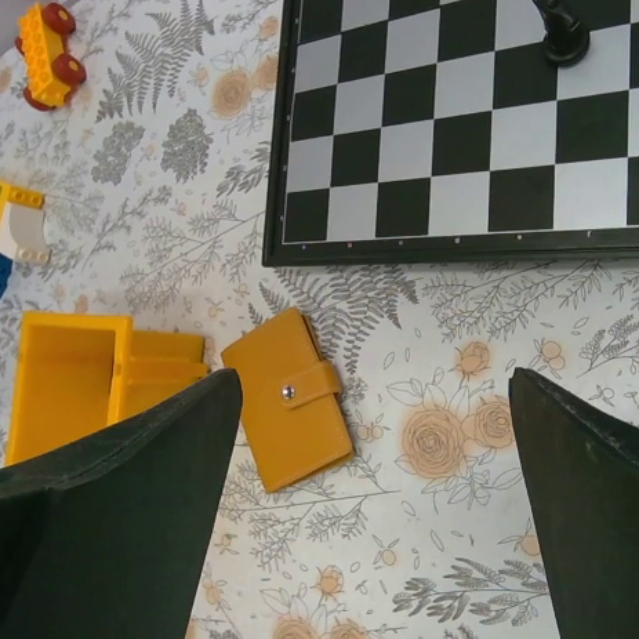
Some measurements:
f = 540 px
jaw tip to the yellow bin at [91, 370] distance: 37.4 centimeters
